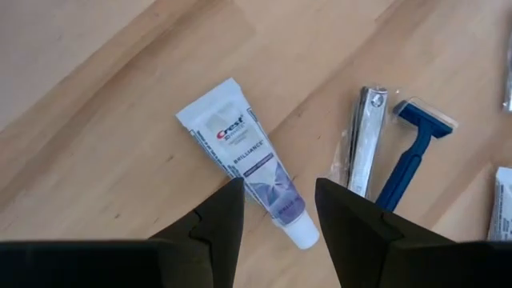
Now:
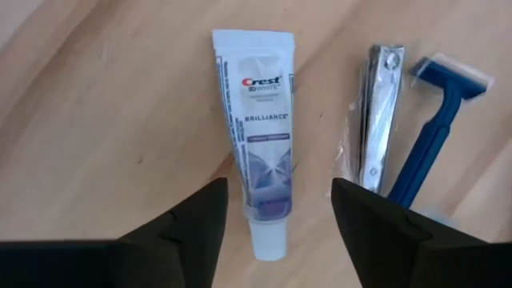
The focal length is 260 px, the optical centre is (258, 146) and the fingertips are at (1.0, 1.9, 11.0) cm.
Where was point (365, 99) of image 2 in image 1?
[354, 128]
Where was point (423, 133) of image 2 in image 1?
[401, 159]
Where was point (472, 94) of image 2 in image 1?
[441, 133]
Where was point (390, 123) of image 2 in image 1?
[374, 149]
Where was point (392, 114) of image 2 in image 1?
[376, 142]
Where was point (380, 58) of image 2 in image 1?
[367, 97]
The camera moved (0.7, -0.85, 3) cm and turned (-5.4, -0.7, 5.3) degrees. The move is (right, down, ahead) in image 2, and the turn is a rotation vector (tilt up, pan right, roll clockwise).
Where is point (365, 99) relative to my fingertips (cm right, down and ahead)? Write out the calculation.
Same point in image 1: (354, 128)
Lens distortion: small
With the camera's turn undone = (354, 128) rotated by (5.4, 0.7, -5.3) degrees = (356, 94)
Disparity in x = 356 - 365 = -9 px, too small to triangulate
Depth by eye ~ 12.7 cm
Right of the camera = (x - centre x) * depth / focal length = (365 - 258) * 12.7 / 260 = 5.2 cm
Down from the camera = (y - centre y) * depth / focal length = (99 - 146) * 12.7 / 260 = -2.3 cm
Offset = (right, down, depth) - fingertips = (5.2, -2.3, 12.7) - (1.0, 1.9, 11.0) = (4.2, -4.2, 1.7) cm
Between the fingers? no
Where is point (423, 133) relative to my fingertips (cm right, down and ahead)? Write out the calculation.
Same point in image 1: (401, 159)
Lens distortion: small
With the camera's turn undone = (401, 159) rotated by (5.4, 0.7, -5.3) degrees = (405, 121)
Disparity in x = 405 - 423 = -18 px
Pixels from centre = 405 - 258 = 147 px
Depth = (focal length * move right - pixels from centre * move ahead) / disparity = (260 * 0.7 - 147 * 3) / (-18) = (182 - 441) / (-18) = -259 / (-18) = 14.4 cm
Right of the camera ~ 9.3 cm
Down from the camera ~ -0.7 cm
Offset = (right, down, depth) - fingertips = (9.3, -0.7, 14.4) - (1.0, 1.9, 11.0) = (8.3, -2.6, 3.4) cm
Between the fingers? no
